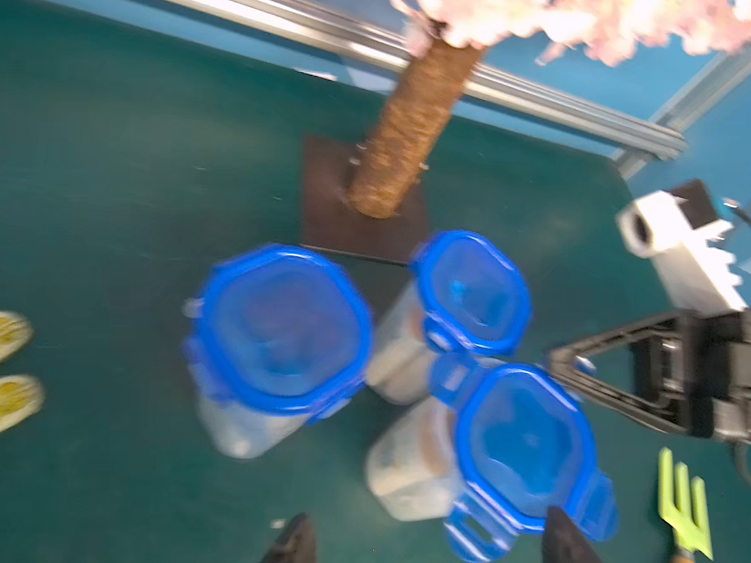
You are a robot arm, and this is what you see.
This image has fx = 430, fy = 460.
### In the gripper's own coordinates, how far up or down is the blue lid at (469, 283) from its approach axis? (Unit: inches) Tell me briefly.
The gripper should go 1.8 in down.

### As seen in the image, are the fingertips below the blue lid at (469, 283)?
Yes.

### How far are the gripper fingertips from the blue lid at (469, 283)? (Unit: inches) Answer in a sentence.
The distance separating the blue lid at (469, 283) from the fingertips is 7.8 in.

